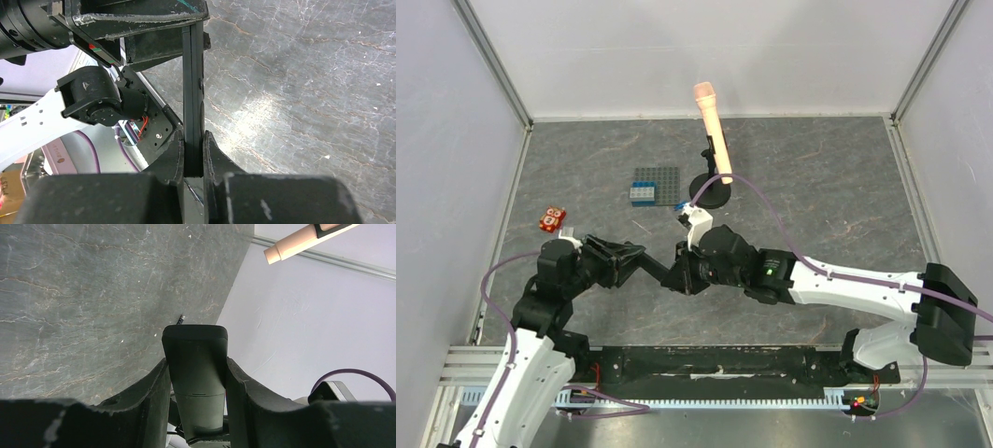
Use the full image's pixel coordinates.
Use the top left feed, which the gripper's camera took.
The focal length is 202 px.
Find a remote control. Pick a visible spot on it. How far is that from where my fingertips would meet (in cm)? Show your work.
Where the fingertips would meet: at (195, 135), depth ≈ 14.9 cm
Remote control: at (193, 84), depth ≈ 12.6 cm
Forward = object depth − fingertip depth = 12.6 − 14.9 = -2.3 cm
Right of the fingertips ≈ -0.1 cm
Down from the fingertips ≈ -3.5 cm
Total distance = √(forward² + right² + down²) = √((-2.3)² + (-0.1)² + (-3.5)²) = 4.2 cm
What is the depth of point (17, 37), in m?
0.162
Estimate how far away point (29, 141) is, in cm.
30.4
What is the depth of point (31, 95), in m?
0.594
